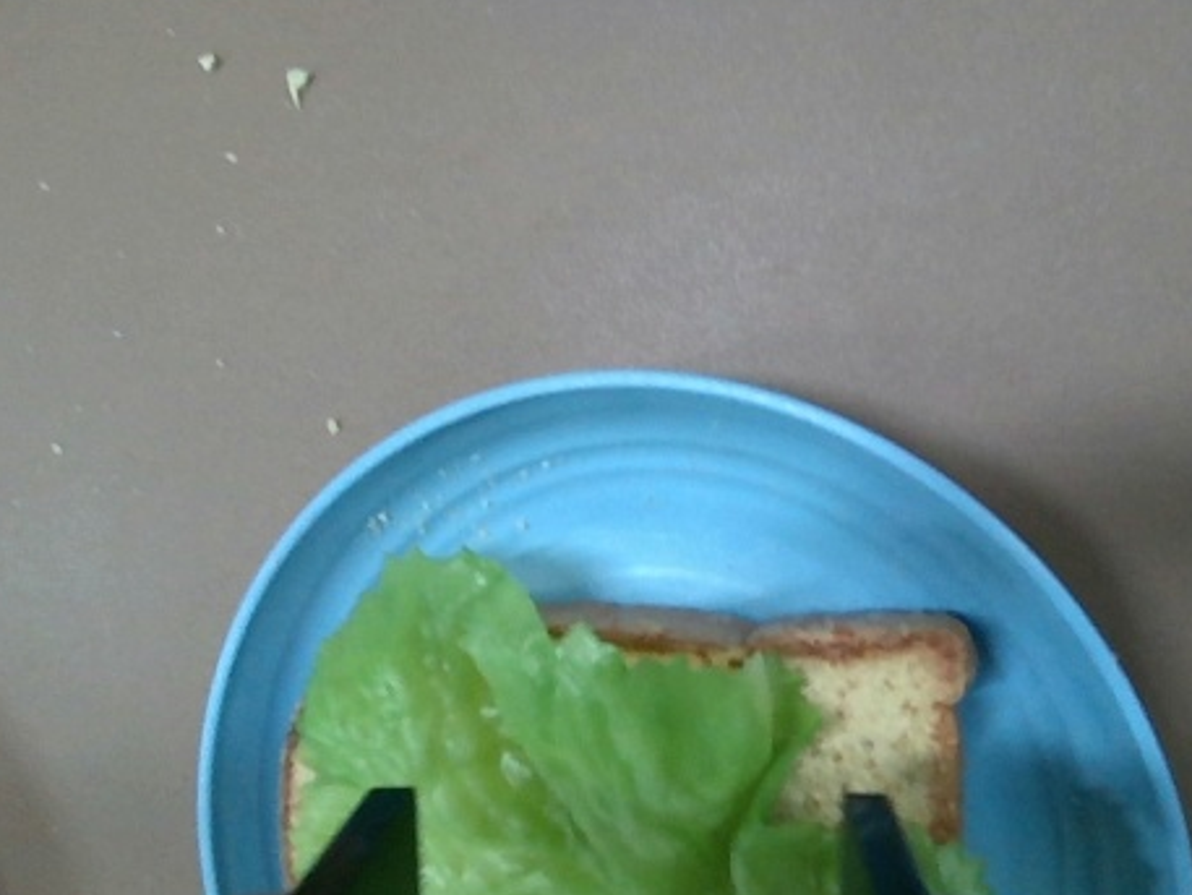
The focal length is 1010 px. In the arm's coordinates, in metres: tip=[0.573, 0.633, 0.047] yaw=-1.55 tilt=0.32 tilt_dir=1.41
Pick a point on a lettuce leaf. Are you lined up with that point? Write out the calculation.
Lettuce leaf: at (580, 872)
Where the gripper would land: (654, 818)
Error right in the image ≈ -0.014 m
Error up in the image ≈ -0.012 m
Image right, in the arm's axes = (cos(yaw), sin(yaw)) = (cos(-1.55), sin(-1.55)) = (0.021, -1.000)
Image up, in the arm's axes = (-sin(yaw), cos(yaw)) = (1.000, 0.021)
Move = error right × image right + error up × image up = -0.014 × (0.021, -1.000) + (-0.012) × (1.000, 0.021) = (-0.012, 0.014) m
Goal = tip + move = (0.573, 0.633) + (-0.012, 0.014) = (0.561, 0.647) m
Distance to move = √((-0.012)² + 0.014²) = 0.018 m
Lined up (within 0.02 m)? 0.018 < 0.02, so yes
